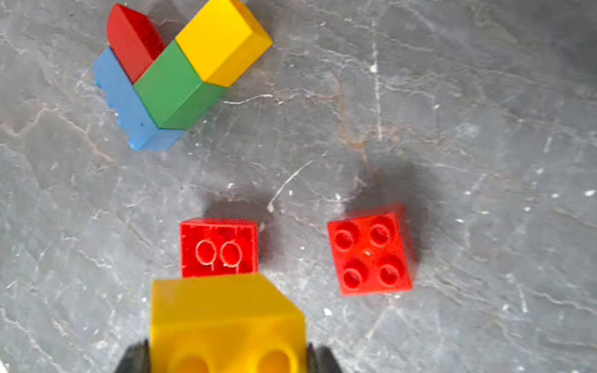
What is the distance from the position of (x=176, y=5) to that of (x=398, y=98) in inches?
5.97

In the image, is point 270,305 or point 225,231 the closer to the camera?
point 270,305

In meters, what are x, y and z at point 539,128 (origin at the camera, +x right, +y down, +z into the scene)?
(0.109, -0.027, 0.224)

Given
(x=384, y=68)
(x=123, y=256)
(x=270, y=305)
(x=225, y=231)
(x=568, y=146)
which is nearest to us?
(x=270, y=305)

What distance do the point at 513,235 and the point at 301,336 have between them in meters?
0.166

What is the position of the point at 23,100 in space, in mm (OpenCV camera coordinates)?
(-217, -63, 327)

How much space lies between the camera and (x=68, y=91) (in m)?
0.312

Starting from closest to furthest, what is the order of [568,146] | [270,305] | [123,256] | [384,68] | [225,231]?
[270,305] → [568,146] → [384,68] → [225,231] → [123,256]

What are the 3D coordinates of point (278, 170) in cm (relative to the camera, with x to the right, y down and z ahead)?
(-1.4, -1.0, 26.6)

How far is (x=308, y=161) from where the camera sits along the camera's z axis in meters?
0.260

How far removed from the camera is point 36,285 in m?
0.334

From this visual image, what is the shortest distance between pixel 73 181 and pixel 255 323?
0.270 meters

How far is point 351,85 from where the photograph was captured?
0.248 metres

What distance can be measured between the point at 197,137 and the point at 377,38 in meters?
0.122

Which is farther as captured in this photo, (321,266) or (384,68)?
(321,266)

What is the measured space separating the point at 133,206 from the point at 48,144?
0.089 meters

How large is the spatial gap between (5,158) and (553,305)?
14.52 inches

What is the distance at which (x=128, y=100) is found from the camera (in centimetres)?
25.9

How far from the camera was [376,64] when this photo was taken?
243 mm

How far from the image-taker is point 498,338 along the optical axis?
0.240m

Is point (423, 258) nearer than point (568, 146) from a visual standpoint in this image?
No

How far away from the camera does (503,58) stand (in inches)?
8.85

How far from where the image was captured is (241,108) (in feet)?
0.885
